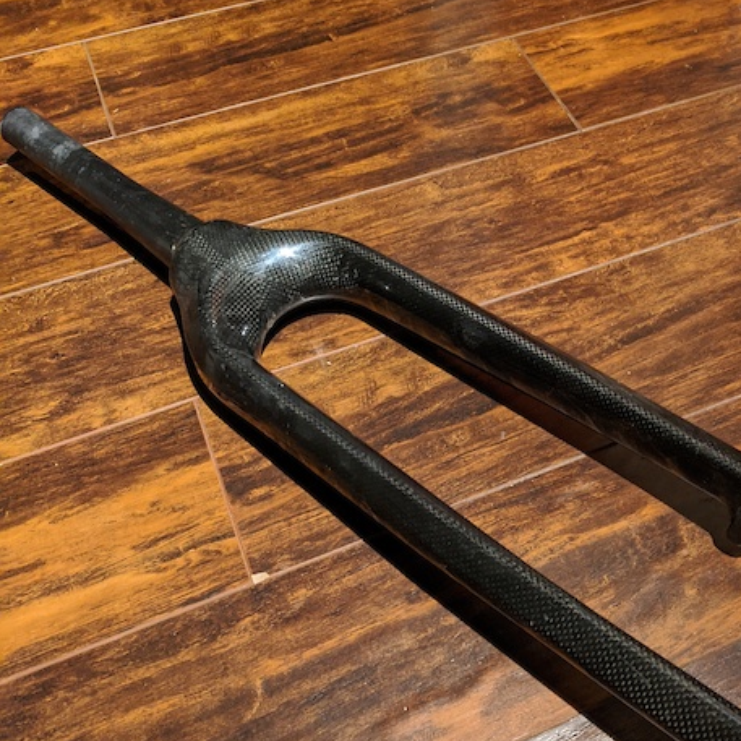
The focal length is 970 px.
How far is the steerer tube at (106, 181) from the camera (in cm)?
66.7
